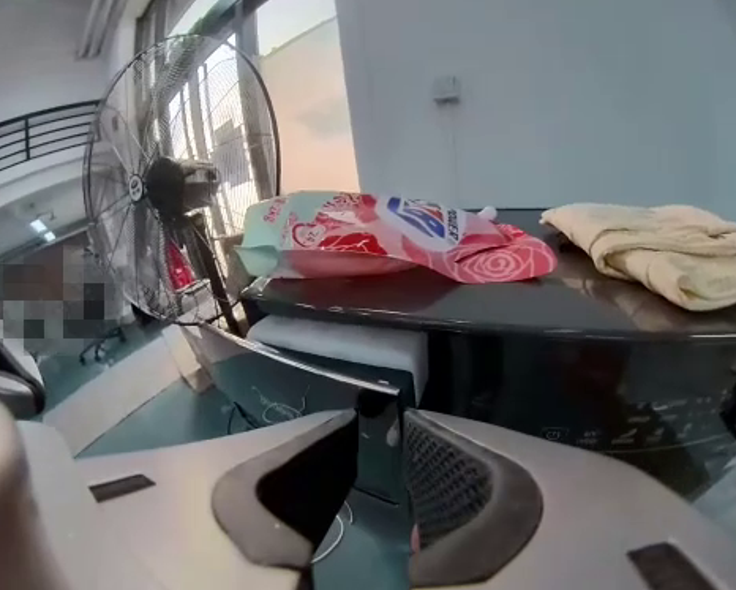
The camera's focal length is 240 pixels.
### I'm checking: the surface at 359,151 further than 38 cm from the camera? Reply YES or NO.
YES

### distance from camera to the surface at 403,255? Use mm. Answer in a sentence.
The distance between the lens and the surface at 403,255 is 171 mm.

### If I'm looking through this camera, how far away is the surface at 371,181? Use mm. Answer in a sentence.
The surface at 371,181 has a depth from the camera of 867 mm.

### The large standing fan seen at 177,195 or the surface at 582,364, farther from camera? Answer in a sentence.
Of the large standing fan seen at 177,195 and the surface at 582,364, the more distant from the viewpoint is the large standing fan seen at 177,195.

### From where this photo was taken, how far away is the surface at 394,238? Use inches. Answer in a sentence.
Seen from the camera, the surface at 394,238 lies at a depth of 7.2 in.

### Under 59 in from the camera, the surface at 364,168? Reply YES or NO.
YES

